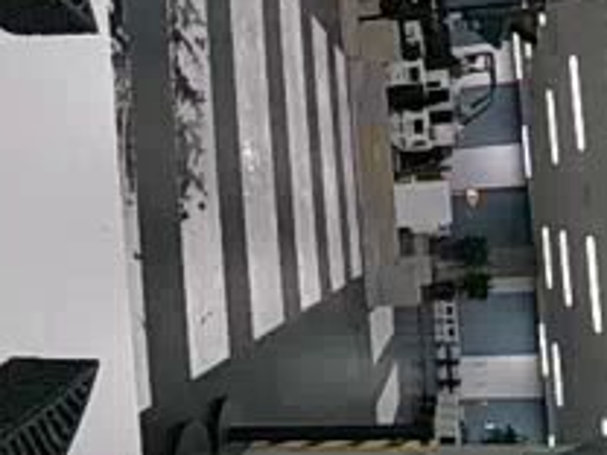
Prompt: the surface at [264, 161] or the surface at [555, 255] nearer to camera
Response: Between the surface at [555, 255] and the surface at [264, 161], the nearer to the camera turns out to be the surface at [264, 161].

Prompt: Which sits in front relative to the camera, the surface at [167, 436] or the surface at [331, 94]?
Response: Of the surface at [167, 436] and the surface at [331, 94], the shallower in depth is the surface at [167, 436].

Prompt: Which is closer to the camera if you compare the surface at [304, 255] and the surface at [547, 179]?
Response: Of the surface at [547, 179] and the surface at [304, 255], the one nearer the lens is the surface at [304, 255].

